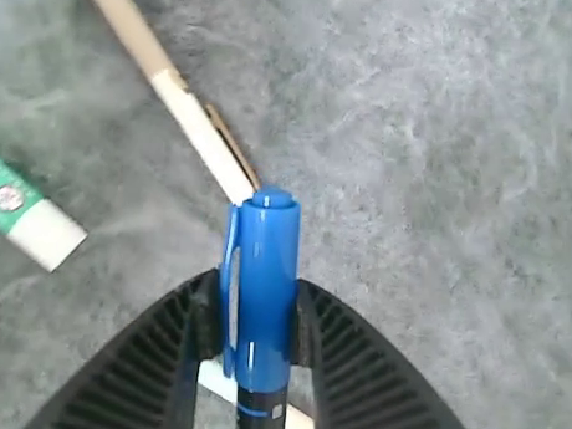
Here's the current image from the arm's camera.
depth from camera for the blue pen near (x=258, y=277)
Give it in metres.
0.124 metres
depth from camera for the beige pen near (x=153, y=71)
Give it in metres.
0.213 metres
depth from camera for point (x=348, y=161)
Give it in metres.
0.228 metres
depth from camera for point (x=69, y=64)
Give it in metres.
0.215 metres
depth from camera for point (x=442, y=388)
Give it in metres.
0.255 metres
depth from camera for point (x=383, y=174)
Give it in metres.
0.230 metres
